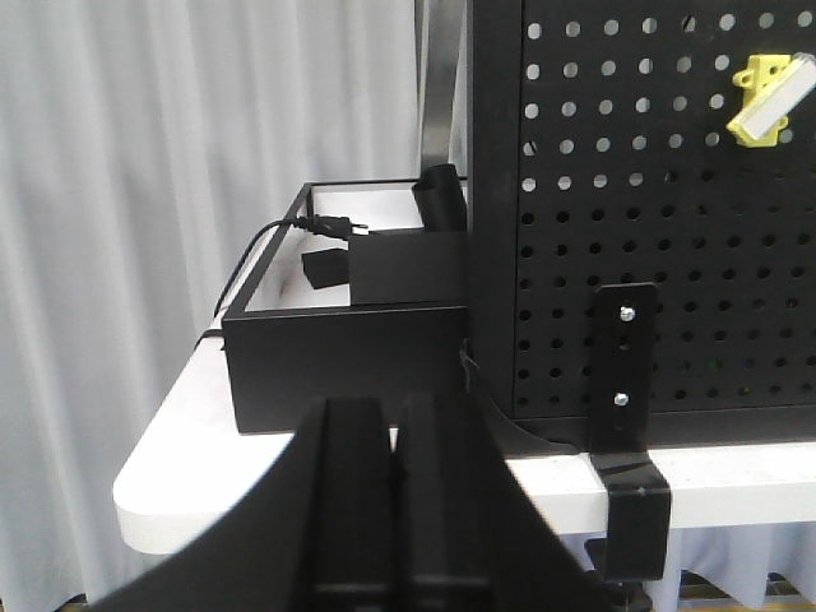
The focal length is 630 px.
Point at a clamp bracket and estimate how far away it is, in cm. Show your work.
Position in the image: (625, 370)
Opposite edges: (616, 286), (636, 581)
Apparent span = √((636 - 616)² + (581 - 286)²) = 296 px
True span ≈ 14.7 cm
Distance from the camera = focal length × true span / apparent span = 630 × 14.7 / 296 = 31.3 cm
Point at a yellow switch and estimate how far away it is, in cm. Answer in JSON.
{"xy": [768, 96], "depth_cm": 25.9}
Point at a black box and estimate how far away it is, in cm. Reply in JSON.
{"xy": [346, 346], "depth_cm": 34.5}
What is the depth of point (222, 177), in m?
1.02
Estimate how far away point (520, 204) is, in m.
0.29
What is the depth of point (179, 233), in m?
1.09
